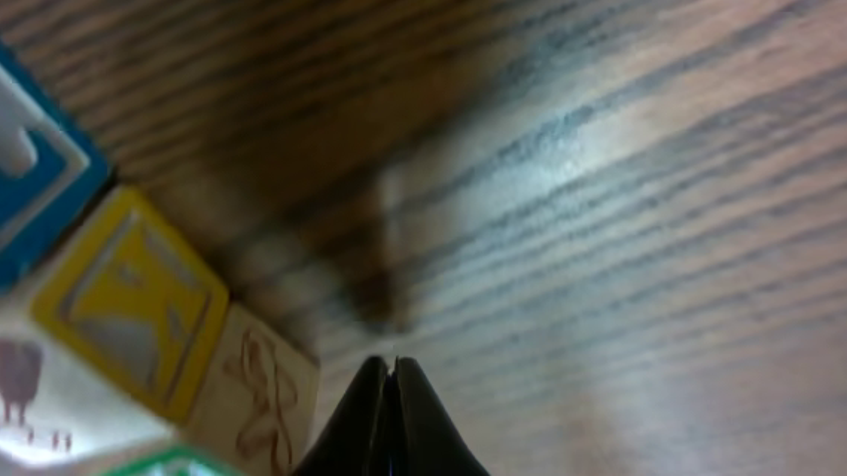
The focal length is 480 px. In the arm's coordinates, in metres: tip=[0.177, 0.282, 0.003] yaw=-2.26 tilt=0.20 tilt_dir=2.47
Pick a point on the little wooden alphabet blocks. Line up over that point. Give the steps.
Little wooden alphabet blocks: pixel (140, 305)
Going straight down, the gripper lands at: (387, 337)
Gap right in the image: about -0.039 m
Gap up in the image: about 0.028 m
Image right, in the arm's axes = (cos(yaw), sin(yaw)) = (cos(-2.26), sin(-2.26)) = (-0.636, -0.772)
Image up, in the arm's axes = (-sin(yaw), cos(yaw)) = (0.772, -0.636)
Move = gap right * image right + gap up * image up = -0.039 * (-0.636, -0.772) + 0.028 * (0.772, -0.636) = (0.046, 0.012) m
Target = tip + move = (0.177, 0.282) + (0.046, 0.012) = (0.223, 0.294) m
Length of the move = sqrt(0.046^2 + 0.012^2) = 0.048 m
Lined up already (within 0.02 m)? 0.048 >= 0.02, so no
